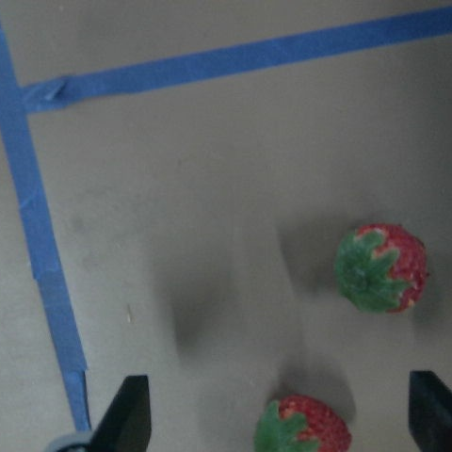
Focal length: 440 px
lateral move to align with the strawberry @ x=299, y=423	0.3 inches to the right.
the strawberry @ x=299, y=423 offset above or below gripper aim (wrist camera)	0.4 inches down.
